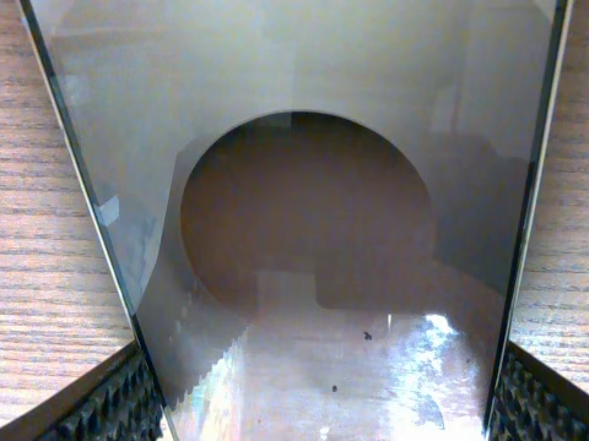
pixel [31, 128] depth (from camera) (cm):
7.9
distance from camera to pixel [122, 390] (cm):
7.6
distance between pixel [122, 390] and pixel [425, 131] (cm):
7.1
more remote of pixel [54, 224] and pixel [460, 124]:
pixel [54, 224]
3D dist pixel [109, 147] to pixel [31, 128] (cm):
1.9
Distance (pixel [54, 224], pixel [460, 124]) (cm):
8.3
